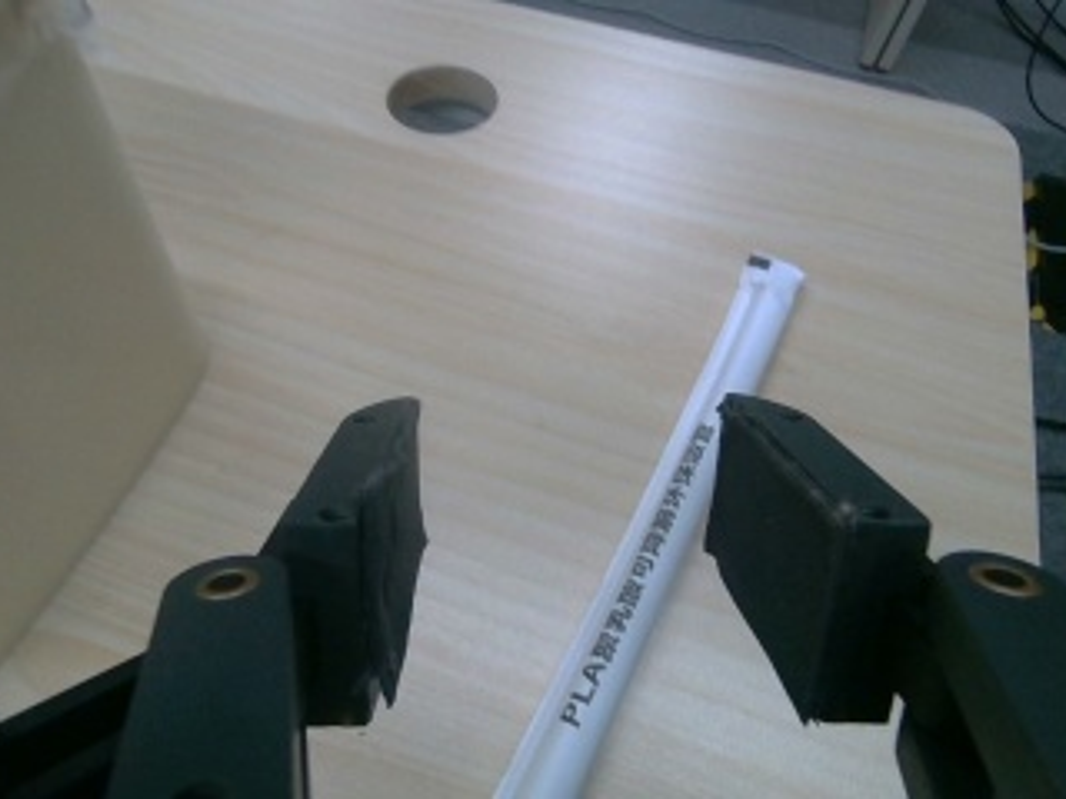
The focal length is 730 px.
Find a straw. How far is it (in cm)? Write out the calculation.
Location: (664, 534)
Edge pixels: (632, 525), (689, 552)
Span in pixels = √((689 - 632)² + (552 - 525)²) = 63 px
True span ≈ 1.8 cm
Distance = focal length · true span / span in pixels = 730 · 1.8 / 63 = 20.9 cm
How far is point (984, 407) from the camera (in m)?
0.247
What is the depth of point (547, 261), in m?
0.276
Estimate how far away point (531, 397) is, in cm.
24.4
